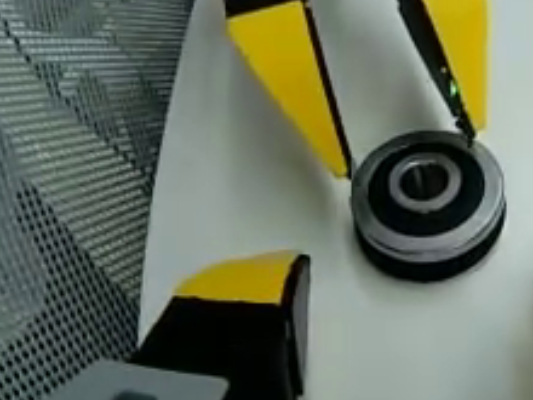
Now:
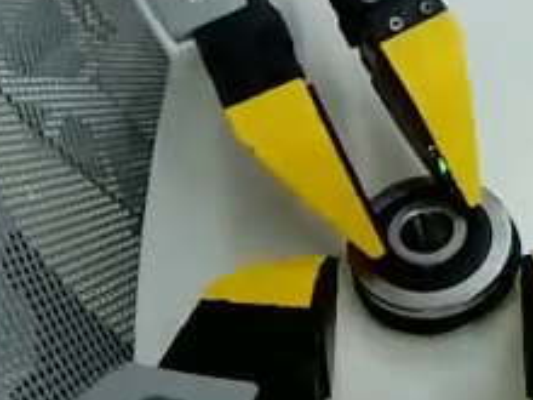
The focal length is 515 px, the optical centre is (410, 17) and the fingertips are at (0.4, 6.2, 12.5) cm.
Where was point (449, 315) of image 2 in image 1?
[442, 259]
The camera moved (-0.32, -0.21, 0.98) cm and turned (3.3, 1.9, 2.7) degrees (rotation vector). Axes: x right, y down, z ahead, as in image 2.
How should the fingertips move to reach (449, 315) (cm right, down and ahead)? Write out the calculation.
In image 1: (442, 259)
Lens distortion: too large to triangulate
Depth by eye ≈ 10.4 cm
Right of the camera ≈ 0.9 cm
Down from the camera ≈ 6.9 cm
Offset = (right, down, depth) - fingertips = (0.9, 6.9, 10.4) - (0.4, 6.2, 12.5) = (0.5, 0.7, -2.1) cm
Between the fingers? yes
